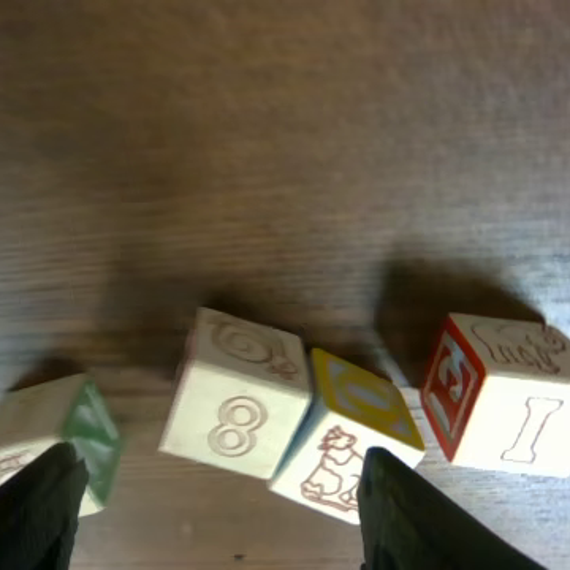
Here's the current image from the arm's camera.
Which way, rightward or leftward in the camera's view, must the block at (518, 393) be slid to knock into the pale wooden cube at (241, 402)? leftward
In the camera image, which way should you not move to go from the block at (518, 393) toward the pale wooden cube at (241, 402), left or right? right
